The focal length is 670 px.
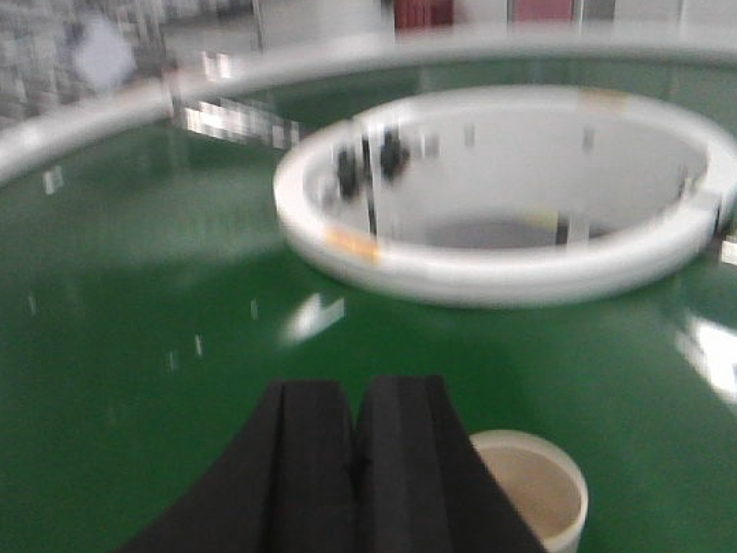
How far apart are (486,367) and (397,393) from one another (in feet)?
1.689

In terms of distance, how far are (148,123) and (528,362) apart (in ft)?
3.162

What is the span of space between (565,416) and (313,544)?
506 mm

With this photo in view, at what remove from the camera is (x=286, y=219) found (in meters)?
0.812

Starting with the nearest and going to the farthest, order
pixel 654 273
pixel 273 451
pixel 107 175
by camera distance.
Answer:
pixel 273 451 → pixel 654 273 → pixel 107 175

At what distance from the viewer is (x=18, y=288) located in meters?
0.783

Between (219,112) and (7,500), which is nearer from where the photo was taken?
(7,500)

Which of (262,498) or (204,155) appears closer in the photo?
(262,498)

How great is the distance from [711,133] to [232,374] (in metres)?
0.737

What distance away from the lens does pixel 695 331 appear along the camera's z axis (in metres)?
0.634

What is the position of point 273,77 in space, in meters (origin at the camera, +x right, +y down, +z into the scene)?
(-0.215, -0.450, 1.516)

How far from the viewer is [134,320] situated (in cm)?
71.1

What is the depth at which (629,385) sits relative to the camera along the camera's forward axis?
57.9 centimetres

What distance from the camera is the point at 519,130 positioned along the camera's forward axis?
1185 mm

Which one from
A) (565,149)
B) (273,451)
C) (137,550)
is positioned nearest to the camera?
(137,550)

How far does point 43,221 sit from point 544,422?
74.1 cm

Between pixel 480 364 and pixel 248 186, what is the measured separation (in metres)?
0.521

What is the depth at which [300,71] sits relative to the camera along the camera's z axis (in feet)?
5.055

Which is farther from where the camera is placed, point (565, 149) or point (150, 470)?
point (565, 149)

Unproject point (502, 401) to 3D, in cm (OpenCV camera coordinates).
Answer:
(11.2, 10.5, 57.4)

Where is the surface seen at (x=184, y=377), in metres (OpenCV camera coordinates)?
(-0.170, 0.093, 0.627)

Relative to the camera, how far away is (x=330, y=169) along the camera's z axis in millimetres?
1028

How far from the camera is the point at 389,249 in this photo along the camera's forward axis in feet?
2.376
